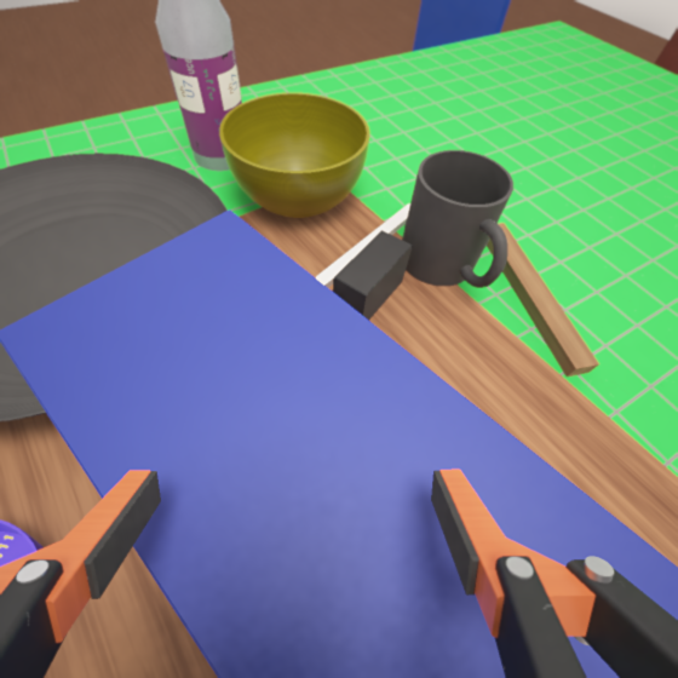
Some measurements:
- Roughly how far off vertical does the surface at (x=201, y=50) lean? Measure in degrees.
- Roughly 0°.
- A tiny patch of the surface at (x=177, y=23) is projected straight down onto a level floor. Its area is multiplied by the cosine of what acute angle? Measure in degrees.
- Roughly 63°.
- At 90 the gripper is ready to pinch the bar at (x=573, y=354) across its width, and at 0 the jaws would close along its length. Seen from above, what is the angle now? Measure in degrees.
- Roughly 78°.
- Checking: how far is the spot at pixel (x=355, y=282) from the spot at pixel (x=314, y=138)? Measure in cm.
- Roughly 21.8 cm.
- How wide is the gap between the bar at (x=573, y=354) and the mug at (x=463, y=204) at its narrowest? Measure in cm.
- Roughly 2.0 cm.
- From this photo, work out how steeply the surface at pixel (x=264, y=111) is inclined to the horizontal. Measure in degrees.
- Roughly 87°.
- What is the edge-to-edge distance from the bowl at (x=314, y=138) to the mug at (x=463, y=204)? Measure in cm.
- Roughly 5.6 cm.
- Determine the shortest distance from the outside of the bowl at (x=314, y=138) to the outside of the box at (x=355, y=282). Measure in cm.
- Roughly 5.9 cm.
